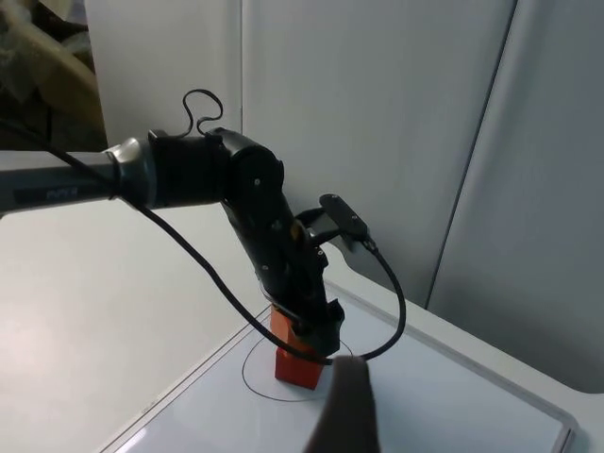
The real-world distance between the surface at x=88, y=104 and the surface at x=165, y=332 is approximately 1358 mm.
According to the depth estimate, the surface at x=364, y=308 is 790 mm from the camera.
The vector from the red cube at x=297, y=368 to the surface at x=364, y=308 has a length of 166 mm.
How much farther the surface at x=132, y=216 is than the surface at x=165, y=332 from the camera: 183 mm.
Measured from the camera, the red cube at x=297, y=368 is 663 mm away.
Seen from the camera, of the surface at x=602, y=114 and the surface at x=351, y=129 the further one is the surface at x=351, y=129.
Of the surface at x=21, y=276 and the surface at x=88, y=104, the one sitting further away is the surface at x=88, y=104.
